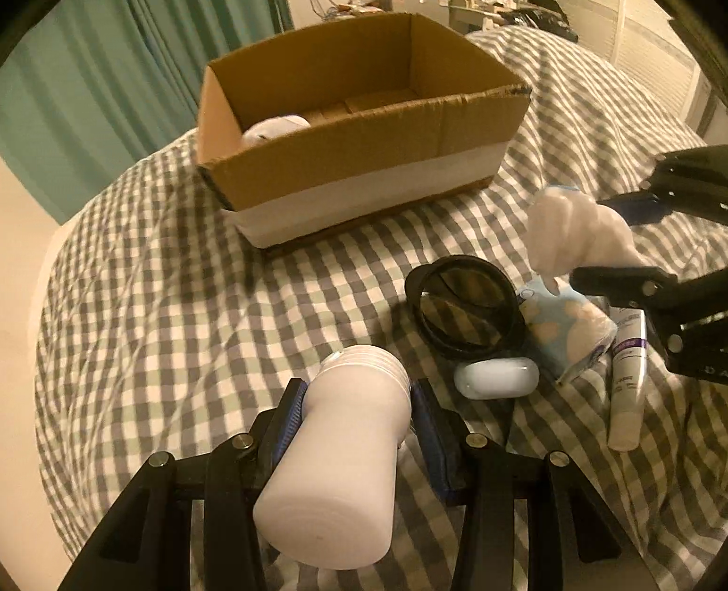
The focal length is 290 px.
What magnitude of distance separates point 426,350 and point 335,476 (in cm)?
13.1

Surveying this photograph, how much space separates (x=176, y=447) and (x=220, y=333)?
0.09 metres

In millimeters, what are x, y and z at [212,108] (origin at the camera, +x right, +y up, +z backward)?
(-118, 148, -170)

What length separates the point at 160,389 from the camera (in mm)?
161

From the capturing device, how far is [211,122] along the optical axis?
6.28 inches

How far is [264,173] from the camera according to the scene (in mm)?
144

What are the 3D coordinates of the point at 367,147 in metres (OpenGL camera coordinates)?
(0.002, 0.084, -0.149)

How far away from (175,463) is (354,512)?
0.180ft

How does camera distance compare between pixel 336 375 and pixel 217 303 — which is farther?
pixel 217 303

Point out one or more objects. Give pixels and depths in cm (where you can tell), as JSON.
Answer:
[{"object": "black round case", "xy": [468, 310], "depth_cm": 18.0}, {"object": "small white capsule-shaped case", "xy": [497, 378], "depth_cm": 14.6}, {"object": "tube", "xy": [626, 369]}, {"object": "blue tissue pack", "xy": [563, 329], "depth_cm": 14.1}, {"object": "cardboard box", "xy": [369, 179], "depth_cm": 17.5}, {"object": "white bottle", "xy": [339, 456], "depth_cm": 6.6}]

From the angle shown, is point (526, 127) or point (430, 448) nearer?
point (430, 448)

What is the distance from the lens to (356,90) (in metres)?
0.27

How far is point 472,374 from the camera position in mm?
150

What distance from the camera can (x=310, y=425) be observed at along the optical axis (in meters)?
0.08

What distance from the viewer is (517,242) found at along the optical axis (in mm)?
214

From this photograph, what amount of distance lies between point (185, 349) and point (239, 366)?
5.2 cm

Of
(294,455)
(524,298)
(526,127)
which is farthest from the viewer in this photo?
(526,127)

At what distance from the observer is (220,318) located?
0.658 feet
